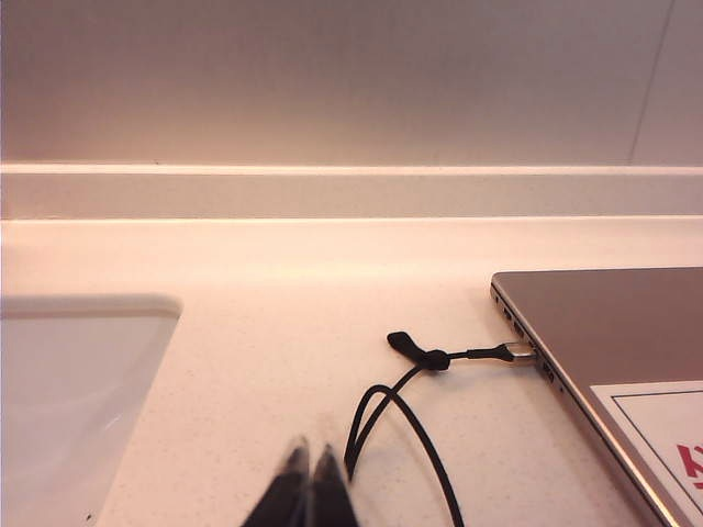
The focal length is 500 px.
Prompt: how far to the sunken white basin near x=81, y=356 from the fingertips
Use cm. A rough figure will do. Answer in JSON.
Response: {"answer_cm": 27}

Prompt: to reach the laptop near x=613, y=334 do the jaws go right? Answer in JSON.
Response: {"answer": true}

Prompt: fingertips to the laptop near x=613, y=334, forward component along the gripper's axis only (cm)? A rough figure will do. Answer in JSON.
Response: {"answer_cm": 18}

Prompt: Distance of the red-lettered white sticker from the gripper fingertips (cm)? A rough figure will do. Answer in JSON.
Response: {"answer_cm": 22}

